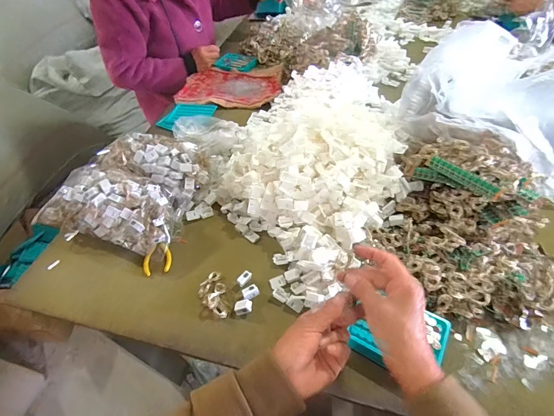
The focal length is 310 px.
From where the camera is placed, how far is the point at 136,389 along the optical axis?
1093mm

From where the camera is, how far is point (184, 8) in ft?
3.255

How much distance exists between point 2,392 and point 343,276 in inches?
47.33

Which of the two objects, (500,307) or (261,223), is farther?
(261,223)

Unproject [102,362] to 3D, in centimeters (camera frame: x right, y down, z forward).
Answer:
(-63.5, 56.5, 114.3)

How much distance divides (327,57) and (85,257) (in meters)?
0.807

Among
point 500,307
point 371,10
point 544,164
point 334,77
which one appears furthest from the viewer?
point 371,10

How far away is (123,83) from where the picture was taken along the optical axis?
38.54 inches

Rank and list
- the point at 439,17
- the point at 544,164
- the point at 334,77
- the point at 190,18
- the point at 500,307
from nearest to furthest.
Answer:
the point at 500,307 → the point at 544,164 → the point at 334,77 → the point at 190,18 → the point at 439,17

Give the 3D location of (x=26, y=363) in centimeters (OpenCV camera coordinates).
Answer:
(-94.2, 58.5, 117.9)

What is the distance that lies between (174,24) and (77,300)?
857 millimetres

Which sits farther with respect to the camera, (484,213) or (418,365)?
(484,213)

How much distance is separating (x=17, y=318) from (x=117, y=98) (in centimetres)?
118.2

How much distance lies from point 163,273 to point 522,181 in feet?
2.021

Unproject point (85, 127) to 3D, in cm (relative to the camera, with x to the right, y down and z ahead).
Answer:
(-90.4, -38.0, 147.8)

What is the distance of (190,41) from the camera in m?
1.049

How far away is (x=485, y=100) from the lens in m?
0.560

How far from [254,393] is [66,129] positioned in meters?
1.537

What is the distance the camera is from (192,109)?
921 millimetres

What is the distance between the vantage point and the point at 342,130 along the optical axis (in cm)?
61.9

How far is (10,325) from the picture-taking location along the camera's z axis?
1.060 metres

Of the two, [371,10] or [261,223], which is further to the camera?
[371,10]

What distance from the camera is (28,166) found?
4.205ft
